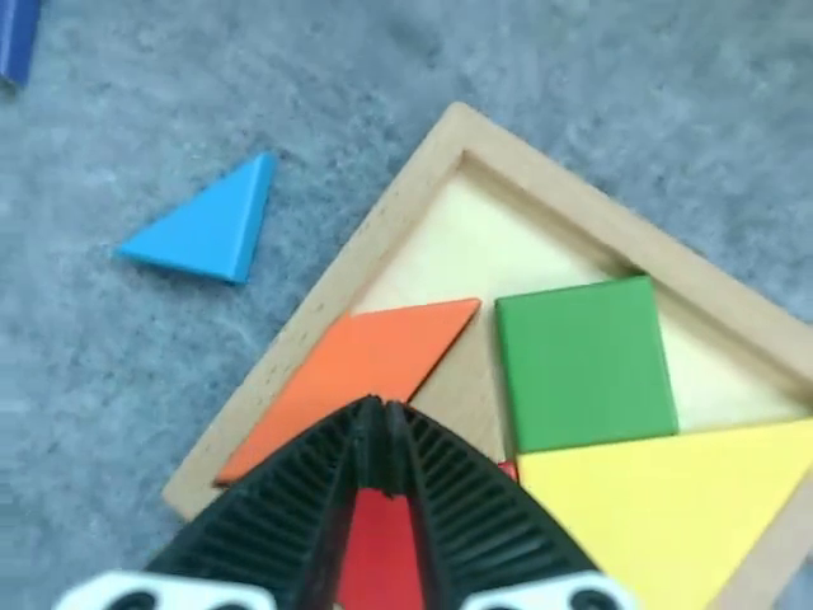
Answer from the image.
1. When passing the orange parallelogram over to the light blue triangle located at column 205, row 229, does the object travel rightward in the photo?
no
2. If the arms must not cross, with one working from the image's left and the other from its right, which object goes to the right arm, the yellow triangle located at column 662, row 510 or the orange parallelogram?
the yellow triangle
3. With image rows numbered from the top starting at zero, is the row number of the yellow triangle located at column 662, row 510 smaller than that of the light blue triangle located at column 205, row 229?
no
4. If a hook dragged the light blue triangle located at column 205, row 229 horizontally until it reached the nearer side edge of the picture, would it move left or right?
left
